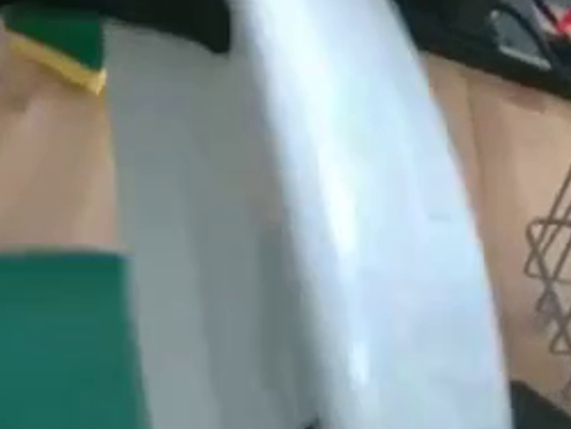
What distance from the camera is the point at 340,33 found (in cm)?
7.9

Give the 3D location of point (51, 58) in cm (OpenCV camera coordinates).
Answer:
(-13.0, -8.7, 45.7)

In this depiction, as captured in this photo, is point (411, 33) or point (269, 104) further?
point (411, 33)

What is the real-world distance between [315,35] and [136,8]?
11.1cm

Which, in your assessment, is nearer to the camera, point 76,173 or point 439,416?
point 439,416

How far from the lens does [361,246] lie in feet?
0.225

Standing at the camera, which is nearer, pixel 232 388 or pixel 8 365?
pixel 232 388

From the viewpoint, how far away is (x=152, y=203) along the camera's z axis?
0.196 meters

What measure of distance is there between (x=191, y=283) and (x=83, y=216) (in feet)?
0.710

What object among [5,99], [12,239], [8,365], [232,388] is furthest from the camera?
[5,99]

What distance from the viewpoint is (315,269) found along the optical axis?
6.7 cm

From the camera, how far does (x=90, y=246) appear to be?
37.7cm

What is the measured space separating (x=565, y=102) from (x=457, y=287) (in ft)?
2.024

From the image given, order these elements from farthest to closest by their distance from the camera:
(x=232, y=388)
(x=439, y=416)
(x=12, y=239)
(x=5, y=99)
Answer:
(x=5, y=99) → (x=12, y=239) → (x=232, y=388) → (x=439, y=416)

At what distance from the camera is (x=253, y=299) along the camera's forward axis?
174 millimetres

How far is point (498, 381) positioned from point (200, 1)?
120mm

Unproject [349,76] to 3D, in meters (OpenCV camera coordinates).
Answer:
(0.007, -0.014, 0.077)

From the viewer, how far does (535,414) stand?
86 millimetres

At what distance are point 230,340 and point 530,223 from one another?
0.357 metres

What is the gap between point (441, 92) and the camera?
1.925ft

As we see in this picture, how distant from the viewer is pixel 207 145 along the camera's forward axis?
180mm

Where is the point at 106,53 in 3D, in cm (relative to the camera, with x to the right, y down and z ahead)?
(-4.2, -3.8, 19.3)
